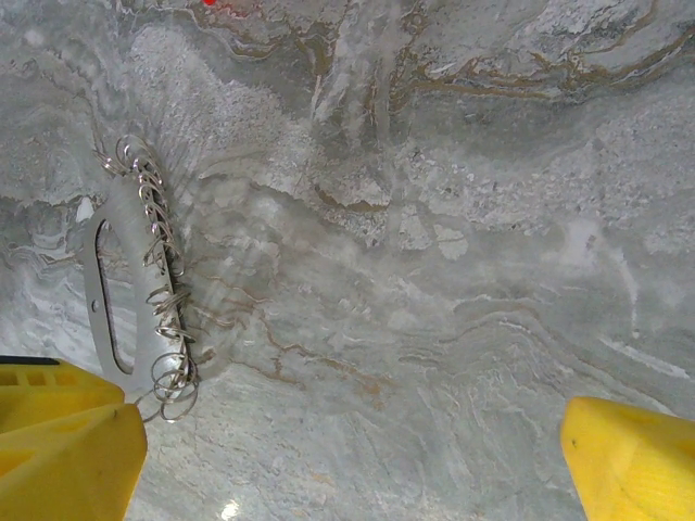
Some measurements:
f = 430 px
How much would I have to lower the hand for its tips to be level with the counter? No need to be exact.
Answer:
8 centimetres
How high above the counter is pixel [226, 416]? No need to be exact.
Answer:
0 centimetres
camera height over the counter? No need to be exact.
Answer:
17 centimetres
